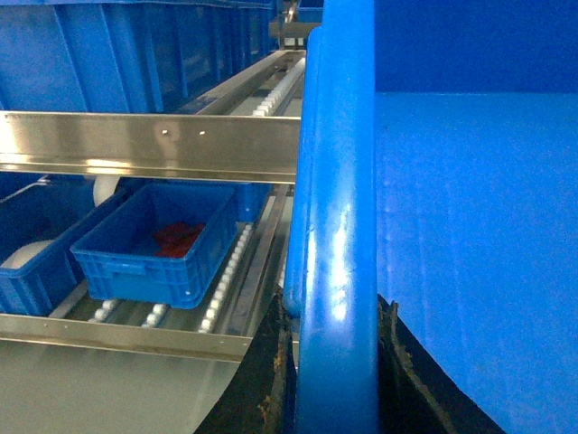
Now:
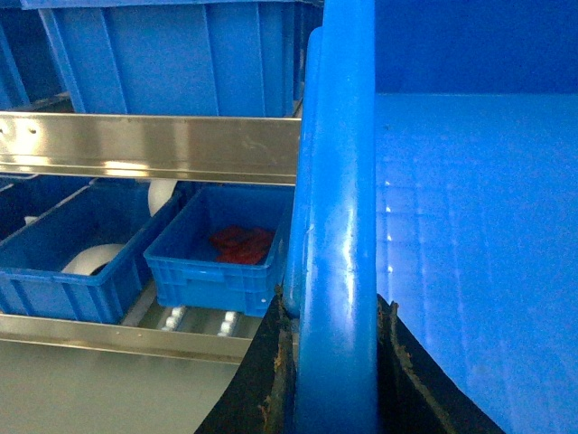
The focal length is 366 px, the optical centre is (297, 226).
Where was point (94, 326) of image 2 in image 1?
[21, 318]
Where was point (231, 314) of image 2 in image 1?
[159, 306]
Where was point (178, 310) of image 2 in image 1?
[109, 303]
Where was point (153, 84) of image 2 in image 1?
[24, 80]
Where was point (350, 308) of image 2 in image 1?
moved
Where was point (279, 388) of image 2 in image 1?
on the gripper
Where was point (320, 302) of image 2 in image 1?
moved
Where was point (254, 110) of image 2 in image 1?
[121, 106]
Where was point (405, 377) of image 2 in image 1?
on the gripper
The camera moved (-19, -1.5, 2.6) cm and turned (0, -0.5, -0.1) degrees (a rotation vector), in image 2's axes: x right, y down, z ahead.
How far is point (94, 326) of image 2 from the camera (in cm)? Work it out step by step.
Match in image 1: (21, 318)
Lens distortion: small
With the camera's turn undone = (21, 318) rotated by (0, 0.5, 0.1) degrees = (26, 317)
Shift in x = 26 - 94 = -68 px
Pixels from centre = 26 - 297 = -271 px
Depth = (focal length * move right - pixels from centre * move ahead) / shift = (366 * (-19) - (-271) * 2.6) / (-68) = (-6954 - (-704.6)) / (-68) = -6249.4 / (-68) = 91.9 cm
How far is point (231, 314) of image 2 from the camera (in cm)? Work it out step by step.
Match in image 1: (159, 306)
Lens distortion: small
With the camera's turn undone = (159, 306) rotated by (0, 0.5, 0.1) degrees = (162, 306)
Shift in x = 162 - 231 = -69 px
Pixels from centre = 162 - 297 = -135 px
Depth = (focal length * move right - pixels from centre * move ahead) / shift = (366 * (-19) - (-135) * 2.6) / (-69) = (-6954 - (-351)) / (-69) = -6603 / (-69) = 95.7 cm
